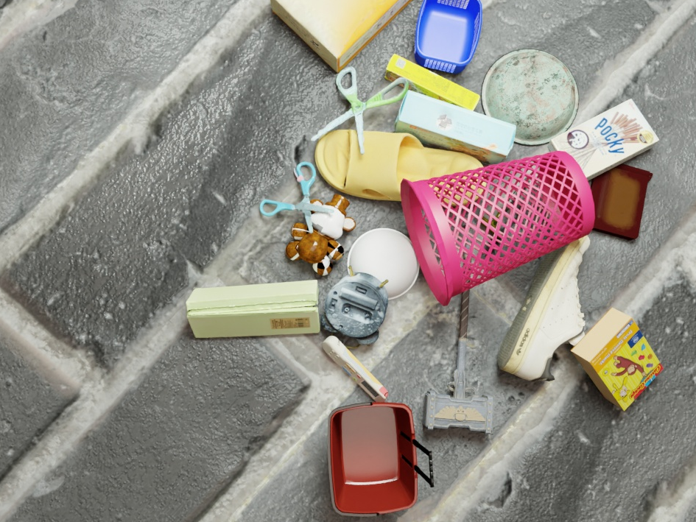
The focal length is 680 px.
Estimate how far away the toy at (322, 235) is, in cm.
100.3
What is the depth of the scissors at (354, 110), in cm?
101.3
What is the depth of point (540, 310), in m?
0.954
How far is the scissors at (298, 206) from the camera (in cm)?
100.0
